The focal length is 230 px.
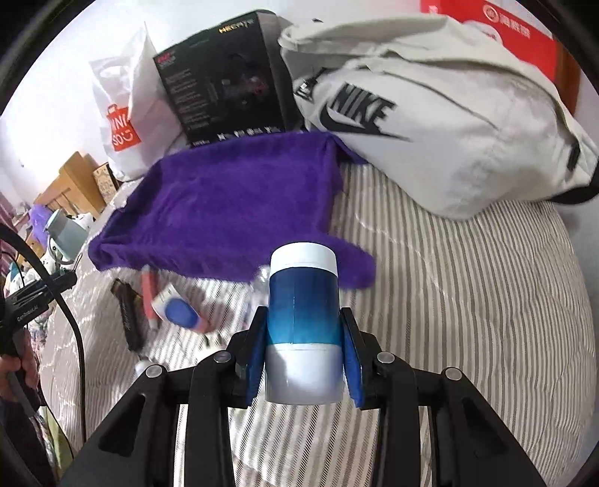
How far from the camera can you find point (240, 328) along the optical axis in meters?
0.19

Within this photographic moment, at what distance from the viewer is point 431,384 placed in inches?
2.49

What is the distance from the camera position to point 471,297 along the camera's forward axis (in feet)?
0.54

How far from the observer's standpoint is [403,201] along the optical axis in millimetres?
239

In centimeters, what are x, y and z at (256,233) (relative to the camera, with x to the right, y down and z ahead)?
(-5.0, -2.2, 23.9)

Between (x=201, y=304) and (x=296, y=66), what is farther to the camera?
(x=296, y=66)

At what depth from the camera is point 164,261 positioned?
0.21 metres

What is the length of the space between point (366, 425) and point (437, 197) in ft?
0.70

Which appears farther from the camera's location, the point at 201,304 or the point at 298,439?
the point at 201,304

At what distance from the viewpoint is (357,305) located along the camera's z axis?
0.18m

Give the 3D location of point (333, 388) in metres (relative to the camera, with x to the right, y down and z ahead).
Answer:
(0.012, 0.054, 0.081)

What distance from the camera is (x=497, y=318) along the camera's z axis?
145 mm

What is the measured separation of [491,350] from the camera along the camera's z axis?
13.3 cm

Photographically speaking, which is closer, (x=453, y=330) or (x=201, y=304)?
(x=453, y=330)

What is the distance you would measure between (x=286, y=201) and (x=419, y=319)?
0.19m

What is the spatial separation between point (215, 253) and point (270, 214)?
0.09 m

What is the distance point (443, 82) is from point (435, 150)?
67 millimetres

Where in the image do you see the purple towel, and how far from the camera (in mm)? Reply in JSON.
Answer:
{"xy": [232, 202], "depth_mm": 277}

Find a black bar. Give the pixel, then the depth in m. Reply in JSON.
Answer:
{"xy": [129, 315], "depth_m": 0.193}
